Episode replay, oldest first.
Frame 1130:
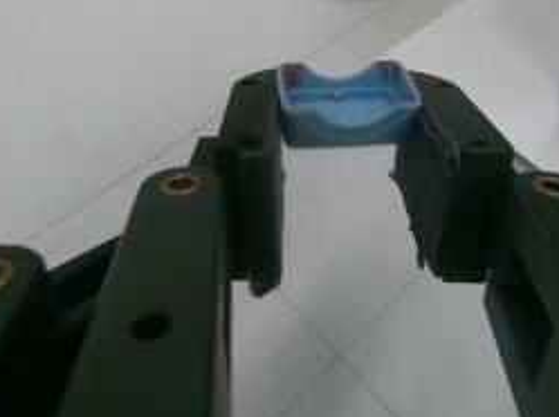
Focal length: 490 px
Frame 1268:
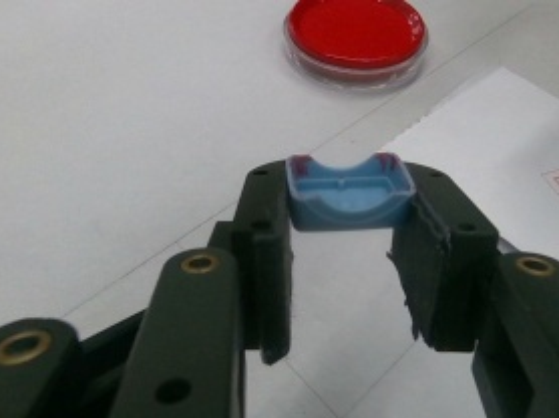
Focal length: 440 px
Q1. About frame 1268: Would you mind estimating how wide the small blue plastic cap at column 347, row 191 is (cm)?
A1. About 1.2 centimeters, judging by the image.

